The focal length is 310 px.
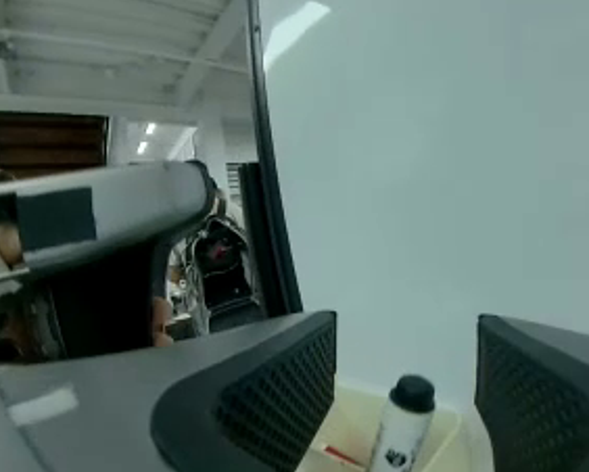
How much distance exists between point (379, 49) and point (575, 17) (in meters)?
0.102

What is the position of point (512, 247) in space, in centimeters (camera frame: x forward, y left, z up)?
(11.0, -8.8, -0.8)

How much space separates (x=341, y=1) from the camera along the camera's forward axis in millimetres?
164

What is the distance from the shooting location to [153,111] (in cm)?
302.0

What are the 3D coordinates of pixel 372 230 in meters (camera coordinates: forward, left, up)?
(0.171, -0.042, 0.002)

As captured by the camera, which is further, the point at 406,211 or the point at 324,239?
the point at 324,239

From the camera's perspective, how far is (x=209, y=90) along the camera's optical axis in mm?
3096

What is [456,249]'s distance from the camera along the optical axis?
0.132 m

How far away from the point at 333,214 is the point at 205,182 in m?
0.079

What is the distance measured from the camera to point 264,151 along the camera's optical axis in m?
0.241

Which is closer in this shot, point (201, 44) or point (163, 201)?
point (163, 201)

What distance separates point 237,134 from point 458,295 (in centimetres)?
369.5

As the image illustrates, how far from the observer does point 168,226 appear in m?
0.142

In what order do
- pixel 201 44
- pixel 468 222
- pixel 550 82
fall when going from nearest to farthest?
pixel 550 82
pixel 468 222
pixel 201 44

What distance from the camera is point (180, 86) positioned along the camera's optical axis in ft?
9.742

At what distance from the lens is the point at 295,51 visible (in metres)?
0.204

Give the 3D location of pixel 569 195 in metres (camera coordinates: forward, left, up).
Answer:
(0.088, -0.101, 0.012)

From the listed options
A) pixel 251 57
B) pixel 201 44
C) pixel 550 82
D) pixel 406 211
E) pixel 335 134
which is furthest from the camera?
pixel 201 44

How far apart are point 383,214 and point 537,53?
10.9cm

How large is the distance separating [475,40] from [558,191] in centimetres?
7.7

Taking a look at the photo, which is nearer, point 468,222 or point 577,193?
point 577,193

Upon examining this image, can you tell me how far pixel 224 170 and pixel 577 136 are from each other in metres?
3.352

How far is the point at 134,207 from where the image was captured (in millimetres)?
132
